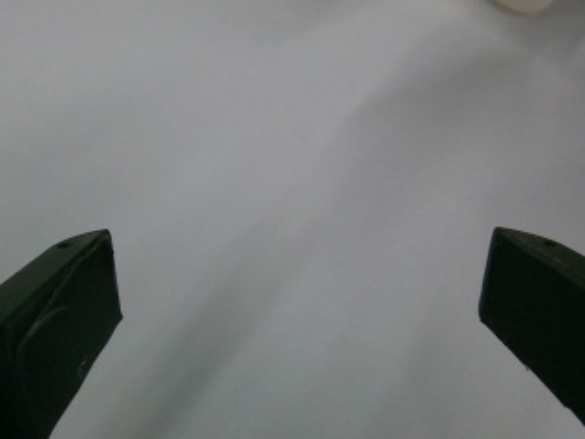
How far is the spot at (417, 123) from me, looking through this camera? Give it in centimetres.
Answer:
23.3 centimetres
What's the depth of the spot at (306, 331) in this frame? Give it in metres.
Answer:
0.165 metres
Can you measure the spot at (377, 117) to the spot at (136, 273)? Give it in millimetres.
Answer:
154 millimetres
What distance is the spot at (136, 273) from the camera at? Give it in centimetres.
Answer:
15.8 centimetres
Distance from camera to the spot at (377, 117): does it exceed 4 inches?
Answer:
yes
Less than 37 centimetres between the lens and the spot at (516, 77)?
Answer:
yes
